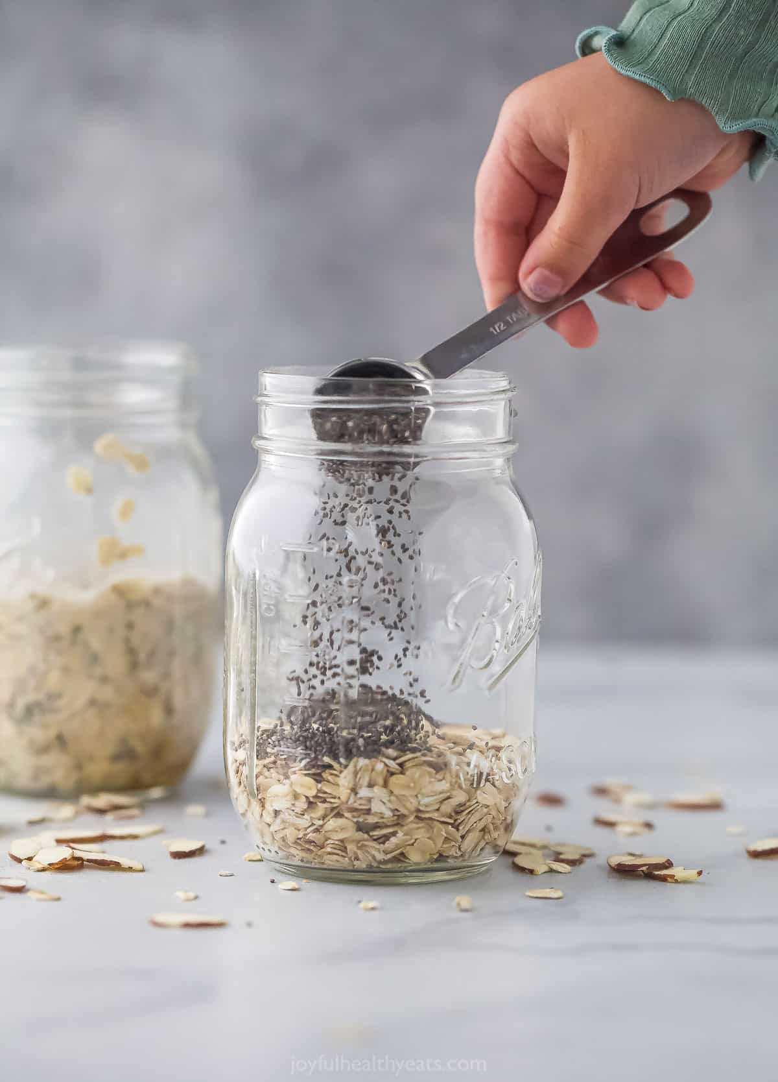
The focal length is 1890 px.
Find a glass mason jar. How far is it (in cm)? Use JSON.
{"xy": [380, 628], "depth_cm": 46.4}
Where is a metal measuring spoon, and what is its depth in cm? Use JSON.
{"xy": [537, 312], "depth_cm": 50.8}
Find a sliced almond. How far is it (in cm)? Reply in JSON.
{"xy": [186, 921], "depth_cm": 45.0}
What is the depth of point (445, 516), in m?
0.47
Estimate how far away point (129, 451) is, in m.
0.55
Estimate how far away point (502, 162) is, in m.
0.54
